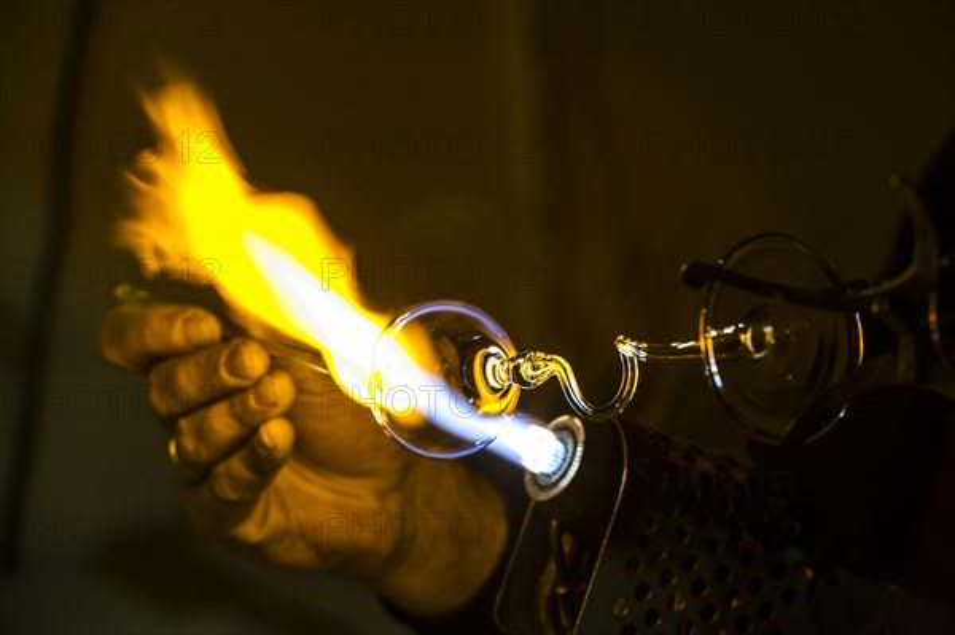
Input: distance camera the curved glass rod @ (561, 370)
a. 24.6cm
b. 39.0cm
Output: b
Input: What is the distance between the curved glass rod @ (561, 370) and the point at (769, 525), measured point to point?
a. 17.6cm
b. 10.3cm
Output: b
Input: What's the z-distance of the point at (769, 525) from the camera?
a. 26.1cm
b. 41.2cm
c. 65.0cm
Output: b
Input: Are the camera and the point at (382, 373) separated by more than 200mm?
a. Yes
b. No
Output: a
